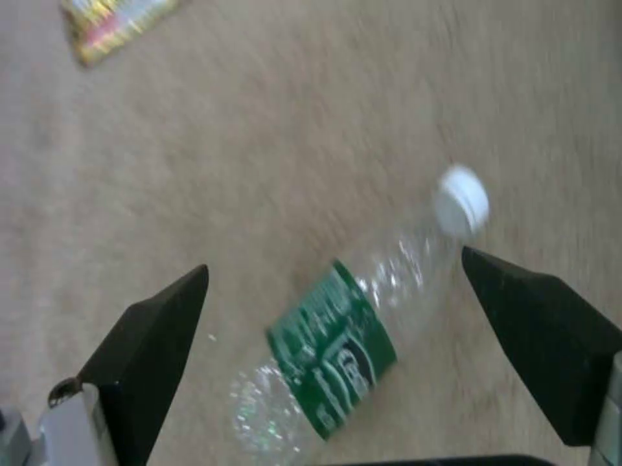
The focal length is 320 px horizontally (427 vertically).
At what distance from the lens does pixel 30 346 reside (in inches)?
10.29

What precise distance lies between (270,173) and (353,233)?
0.075m

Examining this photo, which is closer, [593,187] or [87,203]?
[593,187]

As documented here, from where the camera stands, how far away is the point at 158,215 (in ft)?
0.864

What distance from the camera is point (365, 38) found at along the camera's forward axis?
26.2 cm

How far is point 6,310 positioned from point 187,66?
0.721 feet

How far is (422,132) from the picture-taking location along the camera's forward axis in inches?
9.56

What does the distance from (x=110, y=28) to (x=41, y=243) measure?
0.158 meters

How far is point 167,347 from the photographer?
91mm

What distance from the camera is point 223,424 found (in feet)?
0.754

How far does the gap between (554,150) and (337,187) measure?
157 mm

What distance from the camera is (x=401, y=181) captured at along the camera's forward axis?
0.784 ft

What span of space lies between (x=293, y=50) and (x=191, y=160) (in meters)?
0.111

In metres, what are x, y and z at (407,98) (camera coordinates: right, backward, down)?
(0.075, -0.249, -0.077)

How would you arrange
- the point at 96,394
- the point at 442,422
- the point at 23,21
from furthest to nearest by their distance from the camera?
the point at 23,21, the point at 442,422, the point at 96,394

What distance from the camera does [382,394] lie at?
21.7cm

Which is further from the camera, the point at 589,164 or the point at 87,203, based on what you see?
the point at 87,203

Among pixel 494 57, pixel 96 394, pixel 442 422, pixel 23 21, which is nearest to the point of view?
pixel 96 394

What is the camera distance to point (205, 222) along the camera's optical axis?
256mm

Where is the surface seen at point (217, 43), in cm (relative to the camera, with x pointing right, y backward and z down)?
(-8.3, -28.1, -12.3)

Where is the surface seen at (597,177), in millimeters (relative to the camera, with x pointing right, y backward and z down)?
(199, -220, -27)

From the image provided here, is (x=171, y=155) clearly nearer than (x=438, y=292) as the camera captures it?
No
